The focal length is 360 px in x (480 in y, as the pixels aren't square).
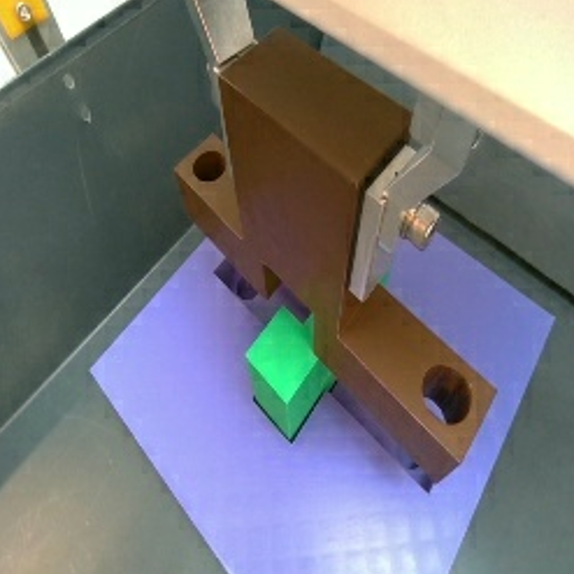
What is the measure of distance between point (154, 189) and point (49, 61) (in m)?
0.10

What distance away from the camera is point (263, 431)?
0.23 metres

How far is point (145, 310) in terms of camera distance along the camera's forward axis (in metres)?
0.27

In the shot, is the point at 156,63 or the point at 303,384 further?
the point at 156,63

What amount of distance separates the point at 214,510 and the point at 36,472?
0.531 ft

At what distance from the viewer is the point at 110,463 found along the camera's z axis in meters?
0.27

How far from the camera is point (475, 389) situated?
0.492 feet

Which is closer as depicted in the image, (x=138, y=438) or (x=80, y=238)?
(x=138, y=438)

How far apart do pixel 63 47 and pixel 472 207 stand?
35.1 centimetres

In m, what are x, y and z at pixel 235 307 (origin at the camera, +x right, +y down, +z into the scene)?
(-0.037, 0.011, 0.263)

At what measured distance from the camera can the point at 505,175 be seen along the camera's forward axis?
1.074 feet

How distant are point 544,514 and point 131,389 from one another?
290 mm

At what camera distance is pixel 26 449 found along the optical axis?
0.915 ft

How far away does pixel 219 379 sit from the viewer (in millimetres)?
242

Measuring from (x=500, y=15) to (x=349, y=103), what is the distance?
0.06 meters

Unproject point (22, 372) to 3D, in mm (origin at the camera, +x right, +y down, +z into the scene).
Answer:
(-213, 52, 286)

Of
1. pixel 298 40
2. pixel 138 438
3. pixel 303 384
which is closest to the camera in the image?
pixel 298 40

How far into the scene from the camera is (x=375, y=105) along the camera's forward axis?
116mm

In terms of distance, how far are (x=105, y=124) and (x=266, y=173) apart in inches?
8.16

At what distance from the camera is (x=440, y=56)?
0.07 meters

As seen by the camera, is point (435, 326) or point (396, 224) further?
point (435, 326)

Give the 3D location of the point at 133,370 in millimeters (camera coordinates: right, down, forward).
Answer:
(-105, 43, 246)

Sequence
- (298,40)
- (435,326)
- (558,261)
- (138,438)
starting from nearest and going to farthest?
(298,40)
(138,438)
(435,326)
(558,261)
